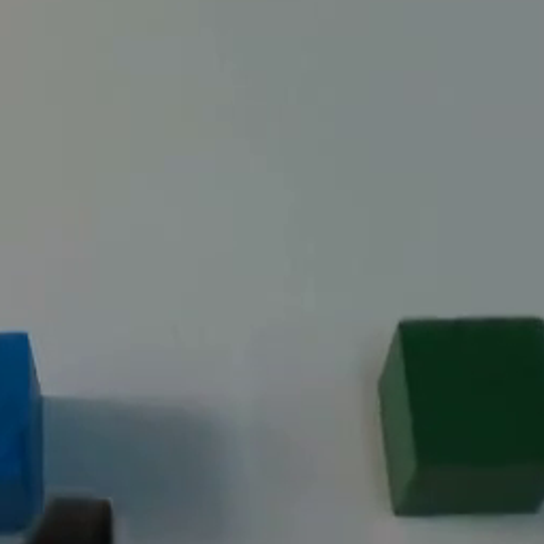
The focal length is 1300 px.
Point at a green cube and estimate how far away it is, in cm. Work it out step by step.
Pixel: (470, 397)
Edges: (472, 318), (477, 512)
Span in pixels = sqrt((477 - 472)^2 + (512 - 318)^2) = 194 px
Actual span: about 6.6 cm
Depth = focal length * actual span / span in pixels = 1300 * 6.6 / 194 = 44.2 cm
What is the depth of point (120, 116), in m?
0.53
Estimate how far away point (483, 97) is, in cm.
53.7
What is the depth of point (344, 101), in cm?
53.7
